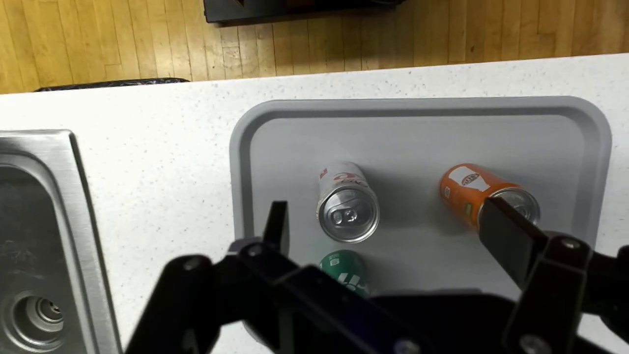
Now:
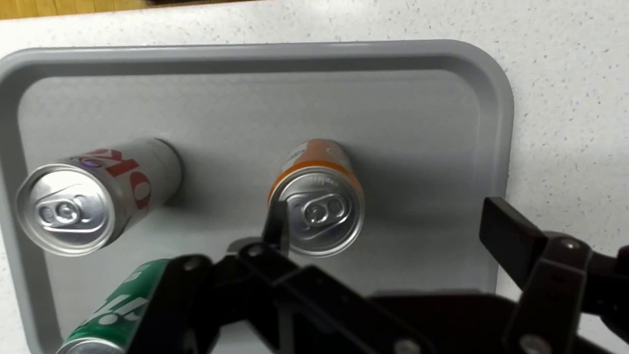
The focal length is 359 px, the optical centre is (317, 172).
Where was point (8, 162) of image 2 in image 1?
[243, 178]
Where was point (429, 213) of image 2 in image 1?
[541, 217]
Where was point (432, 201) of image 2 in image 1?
[544, 208]
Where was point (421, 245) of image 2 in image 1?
hidden
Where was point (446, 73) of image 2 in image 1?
[561, 117]
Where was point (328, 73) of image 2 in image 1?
[476, 116]
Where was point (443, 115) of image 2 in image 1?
[557, 146]
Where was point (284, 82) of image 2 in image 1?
[444, 123]
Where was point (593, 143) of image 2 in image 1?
out of view
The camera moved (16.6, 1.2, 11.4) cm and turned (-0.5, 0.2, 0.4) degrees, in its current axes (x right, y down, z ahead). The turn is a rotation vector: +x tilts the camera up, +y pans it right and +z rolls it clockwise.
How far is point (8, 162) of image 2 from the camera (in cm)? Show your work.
Same point in image 1: (243, 178)
Lens distortion: small
Corrected for the turn = (243, 178) rotated by (0.5, -0.2, -0.4) degrees = (242, 175)
Disparity in x = 242 - 8 = 234 px
Pixels from centre = 242 - 317 = -75 px
Depth = (focal length * move right - pixels from centre * move ahead) / disparity = (359 * 16.6 - (-75) * 11.4) / 234 = (5959.4 - (-855)) / 234 = 6814.4 / 234 = 29.1 cm
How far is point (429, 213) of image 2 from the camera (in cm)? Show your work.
Same point in image 1: (541, 217)
Lens distortion: small
Corrected for the turn = (541, 217) rotated by (0.5, -0.2, -0.4) degrees = (539, 212)
Disparity in x = 539 - 429 = 110 px
Pixels from centre = 539 - 317 = 222 px
Depth = (focal length * move right - pixels from centre * move ahead) / disparity = (359 * 16.6 - 222 * 11.4) / 110 = (5959.4 - 2530.8) / 110 = 3428.6 / 110 = 31.2 cm
